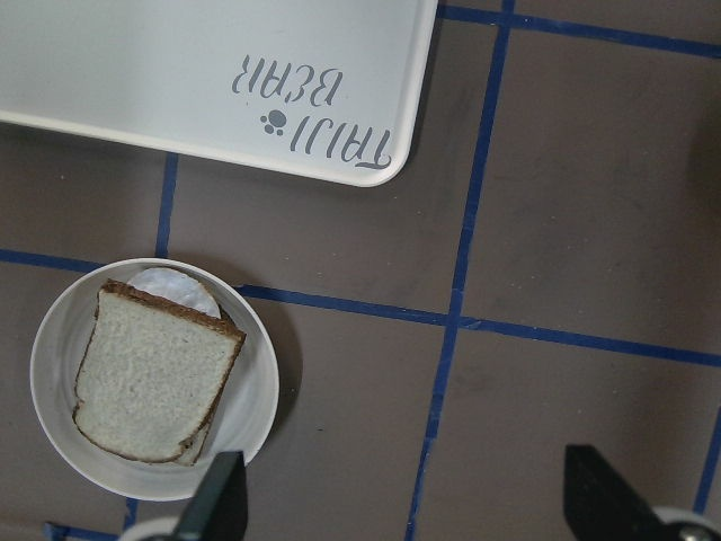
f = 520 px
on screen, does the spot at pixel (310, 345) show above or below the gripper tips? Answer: above
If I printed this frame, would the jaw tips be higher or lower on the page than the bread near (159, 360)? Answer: lower
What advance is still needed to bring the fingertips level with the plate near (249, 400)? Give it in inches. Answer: 10.5 in
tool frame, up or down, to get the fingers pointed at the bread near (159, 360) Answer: down
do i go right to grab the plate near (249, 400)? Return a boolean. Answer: false
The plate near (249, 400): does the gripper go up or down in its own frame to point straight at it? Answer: down
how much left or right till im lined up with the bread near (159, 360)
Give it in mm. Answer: left 166 mm
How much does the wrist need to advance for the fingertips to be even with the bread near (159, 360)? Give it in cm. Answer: 23.2 cm
